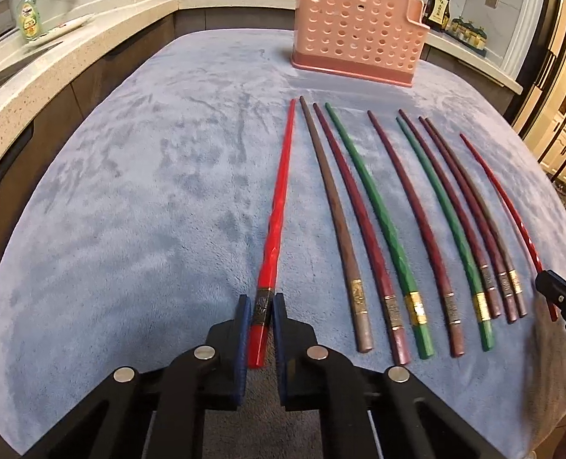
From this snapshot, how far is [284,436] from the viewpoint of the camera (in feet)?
0.310

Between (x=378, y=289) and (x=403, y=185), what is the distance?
95mm

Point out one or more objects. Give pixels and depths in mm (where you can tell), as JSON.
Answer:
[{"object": "pink perforated holder", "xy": [354, 29], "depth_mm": 254}, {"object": "blue-grey cloth", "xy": [122, 211], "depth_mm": 152}, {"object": "bright red chopstick", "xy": [275, 221], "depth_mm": 159}, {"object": "green soap bottle", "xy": [28, 14]}]

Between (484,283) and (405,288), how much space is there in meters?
0.076

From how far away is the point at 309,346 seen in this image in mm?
82

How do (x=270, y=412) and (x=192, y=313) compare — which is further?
(x=192, y=313)

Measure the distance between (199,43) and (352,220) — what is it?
0.422 meters

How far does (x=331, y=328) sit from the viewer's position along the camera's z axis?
127 millimetres

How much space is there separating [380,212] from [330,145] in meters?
0.074

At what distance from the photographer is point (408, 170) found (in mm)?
206

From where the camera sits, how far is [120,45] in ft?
1.036

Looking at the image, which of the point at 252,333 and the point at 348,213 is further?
the point at 348,213

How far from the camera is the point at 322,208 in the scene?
0.561 ft

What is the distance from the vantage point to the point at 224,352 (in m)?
0.076

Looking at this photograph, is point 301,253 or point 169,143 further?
point 169,143

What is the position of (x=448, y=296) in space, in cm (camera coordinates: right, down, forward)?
(10.5, 4.1, 13.9)

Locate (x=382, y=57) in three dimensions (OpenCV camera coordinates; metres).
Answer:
(0.140, -0.233, 0.287)

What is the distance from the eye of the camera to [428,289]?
0.145 meters
